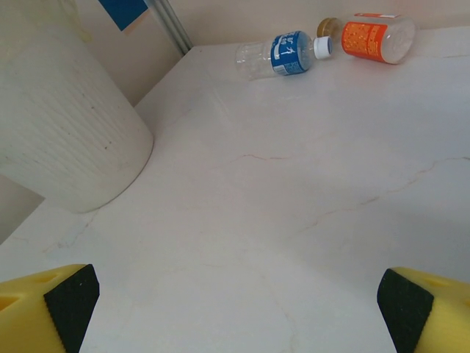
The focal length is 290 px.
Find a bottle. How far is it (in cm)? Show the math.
Location: (286, 55)
Edges: (236, 67), (332, 43)
Span in the image = sqrt((332 - 236)^2 + (67 - 43)^2) = 99 px
Actual span ≈ 16.6 cm
Depth = focal length * actual span / span in the image = 290 * 16.6 / 99 = 48.6 cm
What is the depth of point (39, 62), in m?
0.354
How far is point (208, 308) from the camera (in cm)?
30.1
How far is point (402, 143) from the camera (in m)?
0.323
